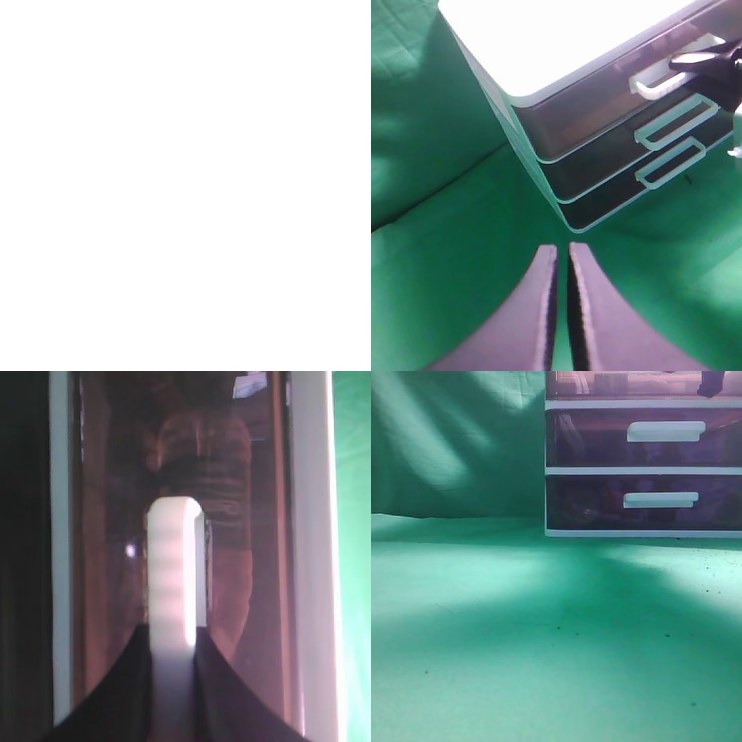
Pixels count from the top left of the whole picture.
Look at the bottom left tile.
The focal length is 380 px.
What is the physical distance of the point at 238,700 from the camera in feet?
0.261

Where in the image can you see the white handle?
(175, 572)

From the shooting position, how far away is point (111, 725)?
0.222 ft

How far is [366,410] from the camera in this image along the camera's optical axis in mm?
320

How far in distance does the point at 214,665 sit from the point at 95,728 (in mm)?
35

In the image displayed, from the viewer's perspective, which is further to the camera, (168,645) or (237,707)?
(168,645)

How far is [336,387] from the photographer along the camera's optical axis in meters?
0.322

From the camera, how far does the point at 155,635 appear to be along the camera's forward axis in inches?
3.91

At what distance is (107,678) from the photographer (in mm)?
85

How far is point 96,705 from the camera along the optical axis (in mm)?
75

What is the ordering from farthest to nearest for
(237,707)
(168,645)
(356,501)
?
(356,501) → (168,645) → (237,707)

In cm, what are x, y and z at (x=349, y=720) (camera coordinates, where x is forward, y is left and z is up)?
(33.0, -13.6, -13.6)

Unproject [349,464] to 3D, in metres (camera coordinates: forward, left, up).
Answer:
(0.324, -0.137, 0.078)

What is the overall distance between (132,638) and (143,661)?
0.043 feet

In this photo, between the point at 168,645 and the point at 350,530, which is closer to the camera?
the point at 168,645

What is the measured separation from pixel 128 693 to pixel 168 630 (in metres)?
0.023

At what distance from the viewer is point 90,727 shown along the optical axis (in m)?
0.067

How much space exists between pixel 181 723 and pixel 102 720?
0.033m
